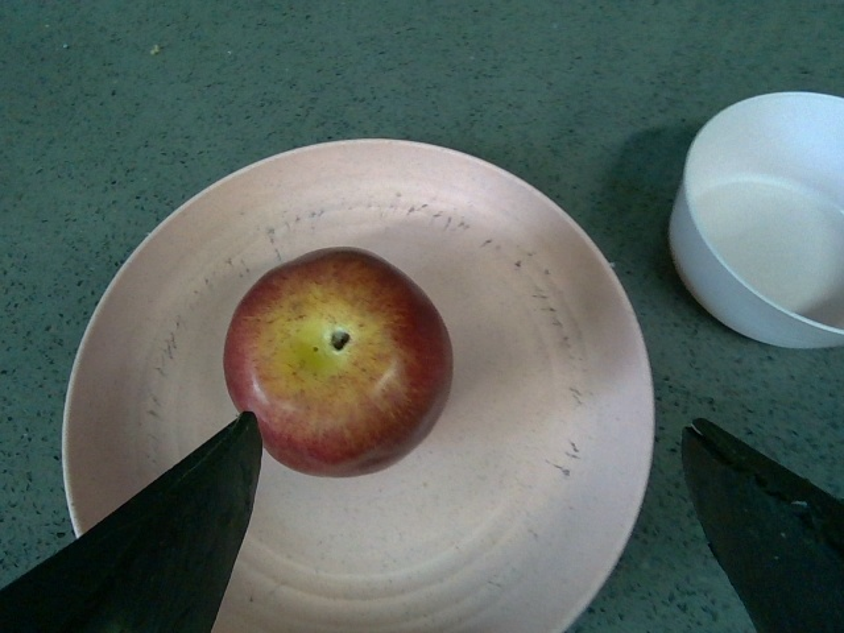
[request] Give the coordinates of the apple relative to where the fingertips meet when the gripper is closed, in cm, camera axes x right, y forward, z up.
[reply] [-3.4, 5.7, 1.4]
